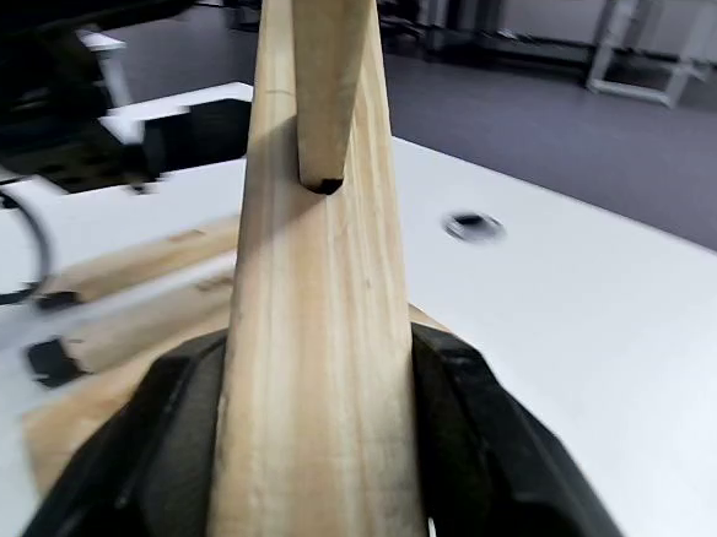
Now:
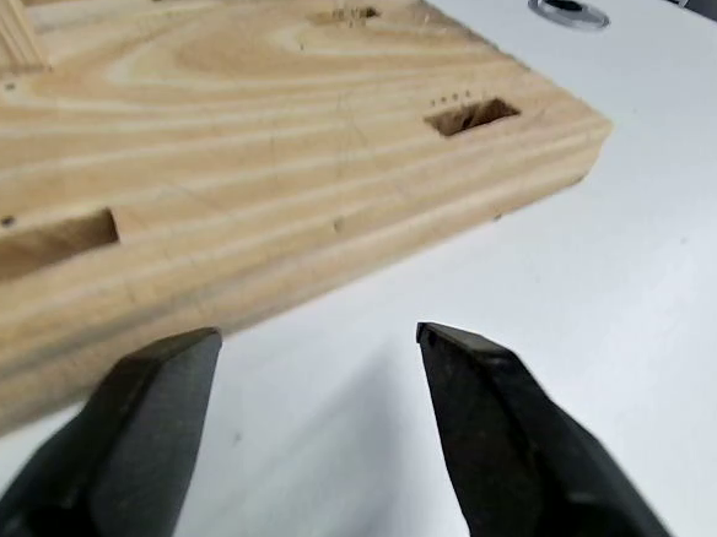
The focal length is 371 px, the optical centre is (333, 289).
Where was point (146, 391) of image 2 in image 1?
on the gripper
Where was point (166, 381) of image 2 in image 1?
on the gripper
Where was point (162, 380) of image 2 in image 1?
on the gripper
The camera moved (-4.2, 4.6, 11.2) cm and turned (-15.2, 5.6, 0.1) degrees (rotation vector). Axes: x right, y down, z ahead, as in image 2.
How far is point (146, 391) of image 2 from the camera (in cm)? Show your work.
Match in image 1: it moves with the camera, so can't triangulate
Depth ~ 6.4 cm
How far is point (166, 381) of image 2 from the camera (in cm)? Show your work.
Match in image 1: it moves with the camera, so can't triangulate
Depth ~ 7.0 cm
